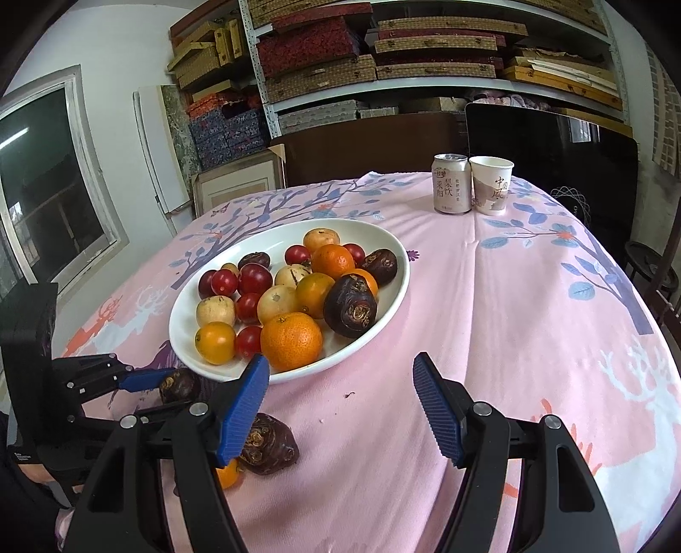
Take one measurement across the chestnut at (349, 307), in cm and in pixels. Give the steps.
Real size ≈ 4.1 cm
Opposite edges: (330, 327), (369, 288)
Size in the image = √((369 - 330)² + (327 - 288)²) = 55 px
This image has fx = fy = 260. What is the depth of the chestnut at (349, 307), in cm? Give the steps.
Distance = focal length · real size / size in the image = 260 · 4.1 / 55 = 19.4 cm
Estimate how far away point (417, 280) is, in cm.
26.6
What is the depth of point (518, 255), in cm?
25.0
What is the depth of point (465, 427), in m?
0.068
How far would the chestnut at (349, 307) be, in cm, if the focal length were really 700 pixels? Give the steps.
Distance = focal length · real size / size in the image = 700 · 4.1 / 55 = 52.2 cm
